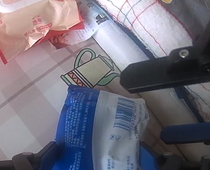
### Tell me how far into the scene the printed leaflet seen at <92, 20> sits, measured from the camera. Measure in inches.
Looks like 9.3 in.

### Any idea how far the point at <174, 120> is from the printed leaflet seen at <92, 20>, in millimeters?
I'd say 164 mm.

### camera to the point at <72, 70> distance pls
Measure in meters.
0.221 m, roughly.

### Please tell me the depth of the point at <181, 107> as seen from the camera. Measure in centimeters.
It's 20.5 cm away.

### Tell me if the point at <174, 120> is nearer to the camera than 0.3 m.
yes

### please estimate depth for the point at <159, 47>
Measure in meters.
Approximately 0.197 m.

